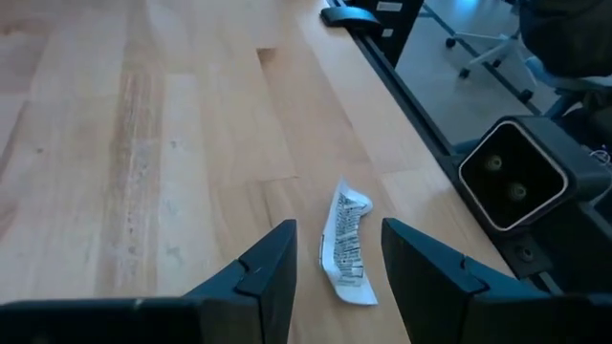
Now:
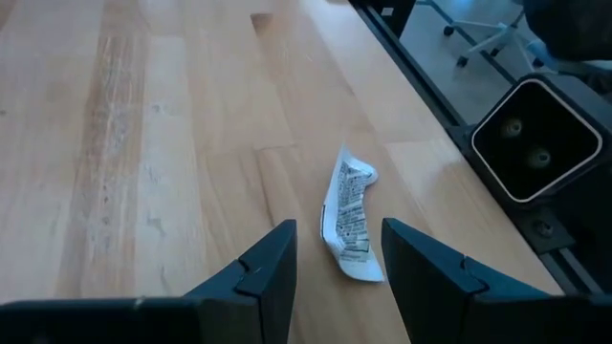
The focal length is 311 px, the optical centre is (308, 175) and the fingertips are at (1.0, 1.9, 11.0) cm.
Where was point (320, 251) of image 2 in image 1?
[319, 277]
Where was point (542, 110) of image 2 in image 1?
[518, 149]
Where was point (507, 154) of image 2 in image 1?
[489, 186]
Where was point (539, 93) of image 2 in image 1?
[515, 134]
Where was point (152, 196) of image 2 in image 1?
[171, 227]
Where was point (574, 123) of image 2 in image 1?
[544, 163]
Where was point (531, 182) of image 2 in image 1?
[510, 212]
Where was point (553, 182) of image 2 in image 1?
[529, 213]
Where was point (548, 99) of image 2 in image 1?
[522, 141]
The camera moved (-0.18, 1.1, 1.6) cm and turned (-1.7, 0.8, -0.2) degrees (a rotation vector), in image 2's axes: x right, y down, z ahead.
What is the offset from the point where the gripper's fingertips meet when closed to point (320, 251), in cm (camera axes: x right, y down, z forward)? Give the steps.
Match in image 1: (319, 277)
Lens distortion: small
Without the rotation = (319, 277) rotated by (1.7, -0.8, 0.2) degrees = (314, 267)
Parallax in y = 267 - 251 = 16 px
Pixels from centre = 267 - 175 = 92 px
Depth = (focal length * move down - pixels from centre * move ahead) / parallax = (311 * 1.1 - 92 * 1.6) / 16 = (342.1 - 147.2) / 16 = 194.9 / 16 = 12.2 cm
Right of the camera = (x - centre x) * depth / focal length = (320 - 308) * 12.2 / 311 = 0.5 cm
Down from the camera = (y - centre y) * depth / focal length = (251 - 175) * 12.2 / 311 = 3.0 cm
Offset = (right, down, depth) - fingertips = (0.5, 3.0, 12.2) - (1.0, 1.9, 11.0) = (-0.5, 1.1, 1.2) cm
Would closing now pinch that exact spot? maybe
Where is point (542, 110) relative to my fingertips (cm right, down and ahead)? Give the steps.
Match in image 1: (518, 149)
Lens distortion: small
Without the rotation = (518, 149) rotated by (1.7, -0.8, 0.2) degrees = (512, 141)
Parallax in y = 141 - 110 = 31 px
Pixels from centre = 141 - 175 = -34 px
Depth = (focal length * move down - pixels from centre * move ahead) / parallax = (311 * 1.1 - (-34) * 1.6) / 31 = (342.1 - (-54.4)) / 31 = 396.5 / 31 = 12.8 cm
Right of the camera: about 9.8 cm
Down from the camera: about -2.7 cm
Offset = (right, down, depth) - fingertips = (9.8, -2.7, 12.8) - (1.0, 1.9, 11.0) = (8.8, -4.6, 1.8) cm
Would closing now pinch that exact spot? no
